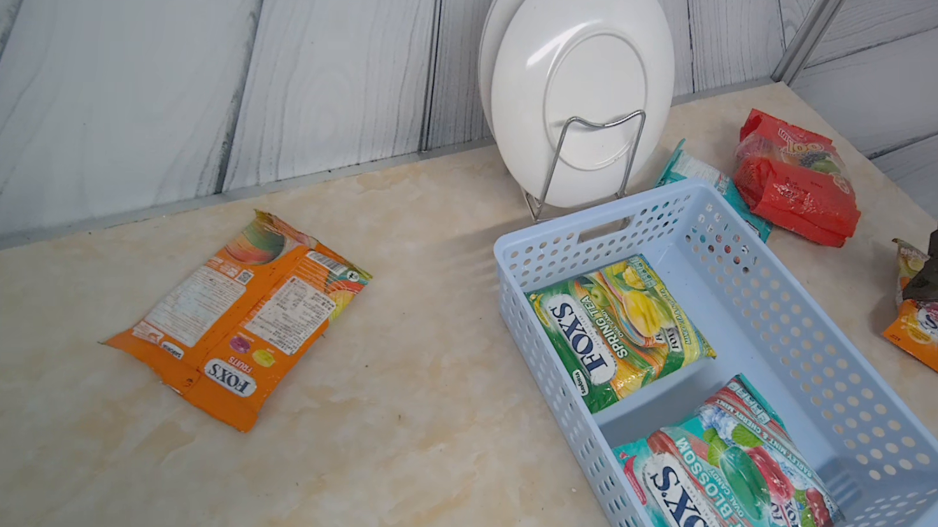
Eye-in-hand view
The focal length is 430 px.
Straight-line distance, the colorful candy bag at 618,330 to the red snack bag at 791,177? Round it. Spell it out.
Thirty centimetres
